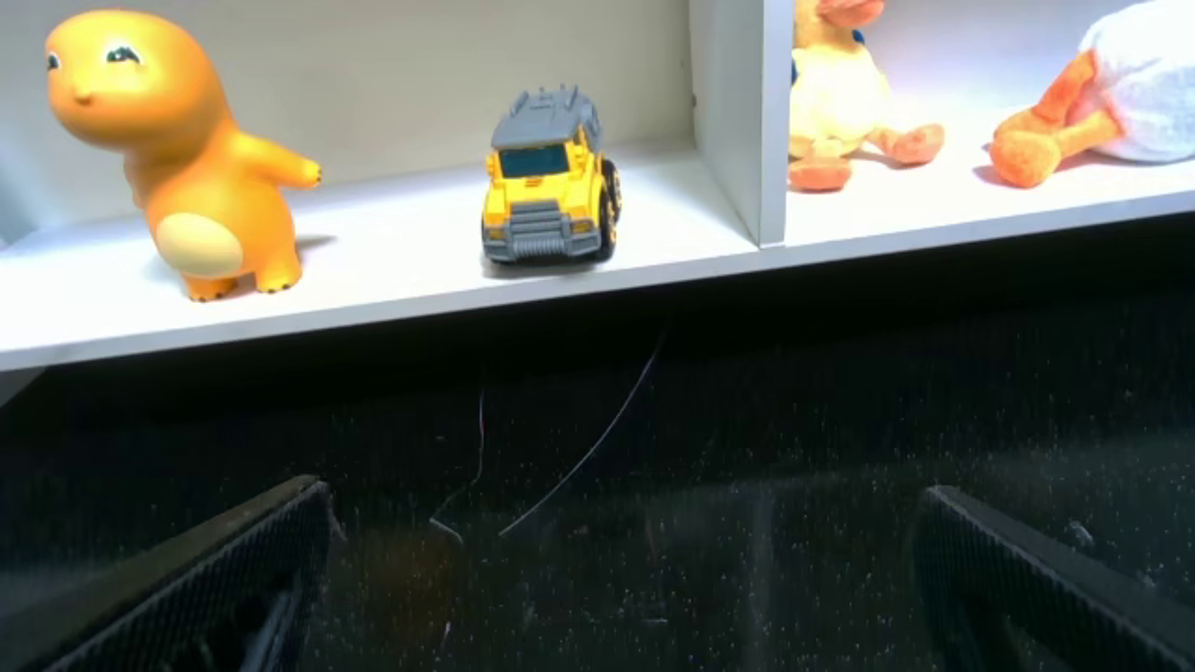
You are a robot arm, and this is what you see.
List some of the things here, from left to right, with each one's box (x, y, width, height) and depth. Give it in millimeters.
orange dinosaur figurine: [47, 9, 274, 293], 251 mm
yellow toy truck: [482, 86, 140, 179], 276 mm
yellow duck plush toy: [788, 0, 157, 190], 345 mm
white orange plush toy: [990, 0, 205, 189], 295 mm

